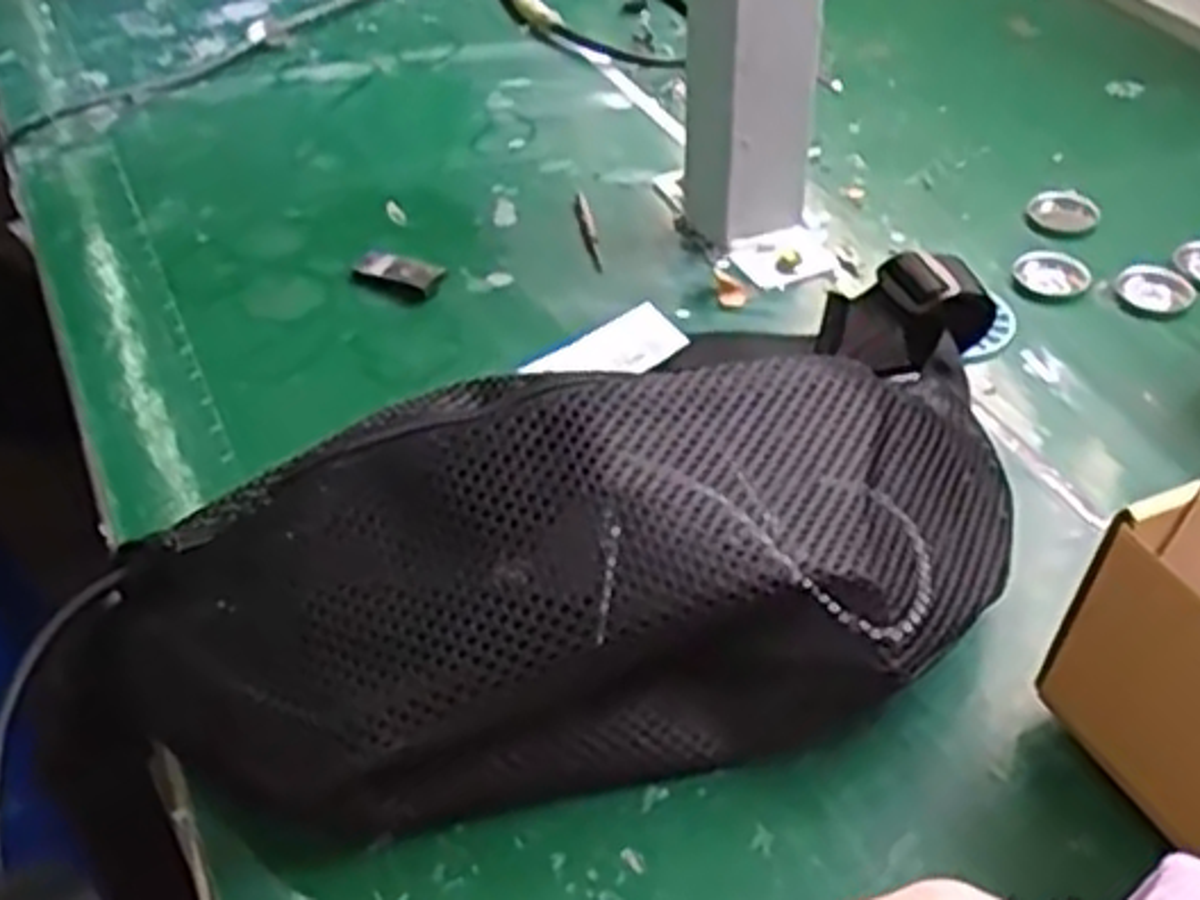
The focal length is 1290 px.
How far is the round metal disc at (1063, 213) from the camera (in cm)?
59.3
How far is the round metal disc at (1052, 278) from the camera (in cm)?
55.8
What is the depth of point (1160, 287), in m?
0.549
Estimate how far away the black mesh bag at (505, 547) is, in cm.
38.7
